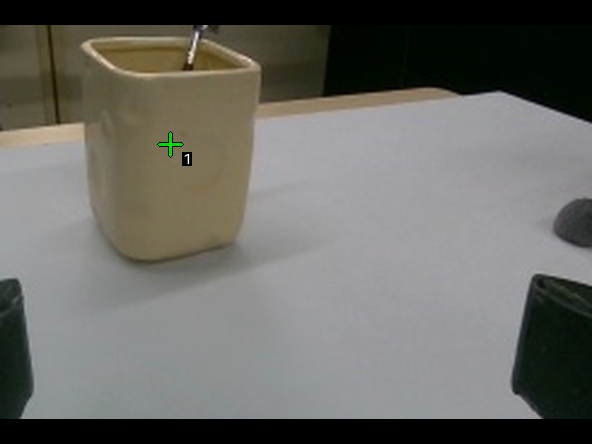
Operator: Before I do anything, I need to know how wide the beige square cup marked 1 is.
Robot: 92 millimetres
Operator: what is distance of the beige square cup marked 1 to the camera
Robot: 264 millimetres
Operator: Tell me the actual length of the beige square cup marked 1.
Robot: 134 millimetres
